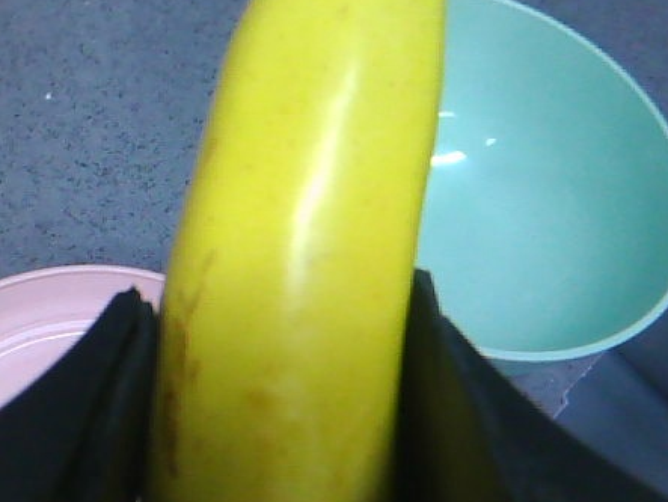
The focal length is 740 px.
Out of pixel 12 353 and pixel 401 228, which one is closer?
pixel 401 228

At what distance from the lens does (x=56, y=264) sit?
1.148 ft

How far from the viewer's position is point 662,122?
13.53 inches

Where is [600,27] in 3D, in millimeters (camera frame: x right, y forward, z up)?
(189, 530, 159)

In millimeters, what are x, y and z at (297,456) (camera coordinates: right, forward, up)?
(-5, 97, -26)

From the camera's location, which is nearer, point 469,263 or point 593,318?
point 593,318

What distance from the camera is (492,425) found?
87mm

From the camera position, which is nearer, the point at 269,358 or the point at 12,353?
the point at 269,358

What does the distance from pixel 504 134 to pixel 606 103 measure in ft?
0.189

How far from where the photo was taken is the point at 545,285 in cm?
37.1

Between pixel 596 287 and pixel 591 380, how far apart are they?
6.9 centimetres

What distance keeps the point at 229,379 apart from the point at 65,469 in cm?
2.7

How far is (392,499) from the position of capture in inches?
4.30

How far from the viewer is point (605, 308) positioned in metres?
0.329

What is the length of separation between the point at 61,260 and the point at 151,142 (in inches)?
3.34

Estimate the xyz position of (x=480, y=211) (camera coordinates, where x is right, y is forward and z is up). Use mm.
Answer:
(79, 406, 22)

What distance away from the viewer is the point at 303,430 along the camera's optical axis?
97 mm

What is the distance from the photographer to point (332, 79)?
0.103 metres

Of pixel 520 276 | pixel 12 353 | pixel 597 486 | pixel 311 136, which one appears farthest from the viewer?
pixel 520 276

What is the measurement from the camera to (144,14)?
0.445 metres

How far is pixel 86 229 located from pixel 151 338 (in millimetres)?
273

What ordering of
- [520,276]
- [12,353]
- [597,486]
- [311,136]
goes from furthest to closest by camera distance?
[520,276]
[12,353]
[311,136]
[597,486]
